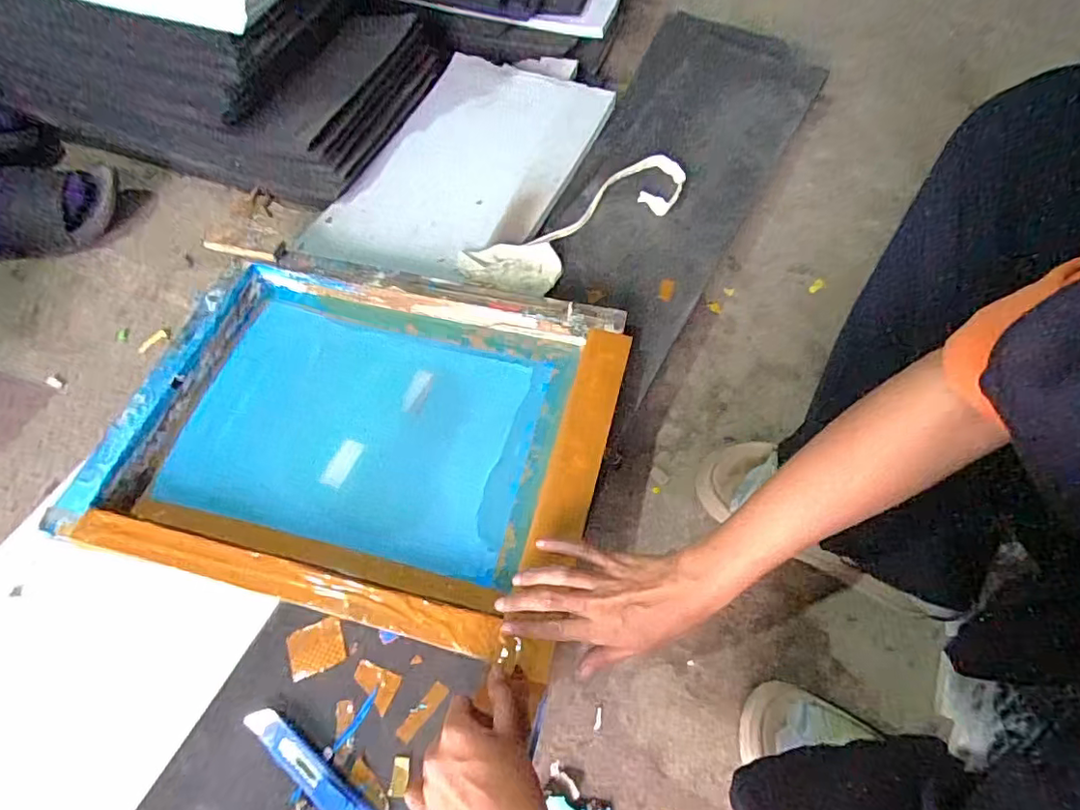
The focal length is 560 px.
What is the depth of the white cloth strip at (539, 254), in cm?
70.5
